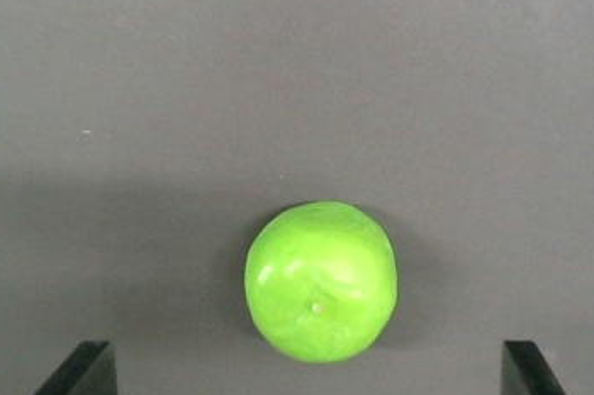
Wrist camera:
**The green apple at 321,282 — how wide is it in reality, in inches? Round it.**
About 3 inches

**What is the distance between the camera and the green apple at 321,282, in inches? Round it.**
About 12 inches

